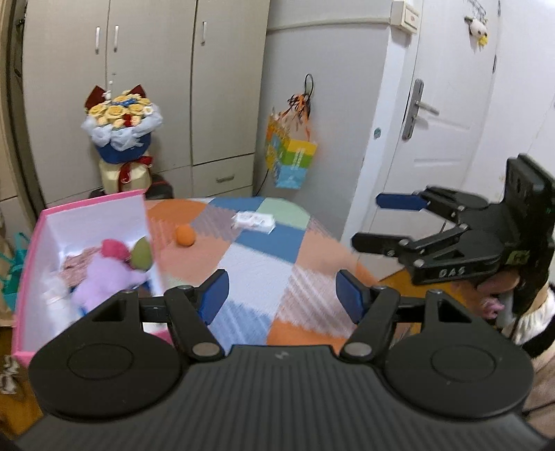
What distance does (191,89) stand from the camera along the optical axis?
3.055 feet

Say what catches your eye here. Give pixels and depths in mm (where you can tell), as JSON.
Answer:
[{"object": "orange ball", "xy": [185, 235], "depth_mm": 456}, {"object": "small white pack", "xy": [254, 221], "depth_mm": 535}, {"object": "open pink box", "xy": [31, 263]}, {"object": "counter", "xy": [263, 256], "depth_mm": 473}]

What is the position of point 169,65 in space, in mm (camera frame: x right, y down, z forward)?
(-427, -576, 818)

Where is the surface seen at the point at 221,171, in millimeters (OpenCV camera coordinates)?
(-286, -206, 1244)

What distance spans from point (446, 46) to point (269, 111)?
84.2 cm

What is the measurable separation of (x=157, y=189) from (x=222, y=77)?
0.544m

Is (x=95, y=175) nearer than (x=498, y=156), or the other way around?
(x=95, y=175)

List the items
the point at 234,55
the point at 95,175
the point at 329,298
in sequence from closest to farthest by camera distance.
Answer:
the point at 329,298, the point at 95,175, the point at 234,55

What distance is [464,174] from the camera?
1.196 meters

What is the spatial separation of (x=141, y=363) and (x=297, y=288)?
391 millimetres

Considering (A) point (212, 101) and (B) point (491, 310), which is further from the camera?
(A) point (212, 101)

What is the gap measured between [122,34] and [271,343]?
1.040 m

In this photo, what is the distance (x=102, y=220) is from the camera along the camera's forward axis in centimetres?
38.5

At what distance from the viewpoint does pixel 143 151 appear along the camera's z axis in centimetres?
74.2

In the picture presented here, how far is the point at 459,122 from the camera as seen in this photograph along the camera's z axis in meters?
0.925

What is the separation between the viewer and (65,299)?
25.5 cm

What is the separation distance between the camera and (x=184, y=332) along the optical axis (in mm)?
66

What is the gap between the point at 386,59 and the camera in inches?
23.28
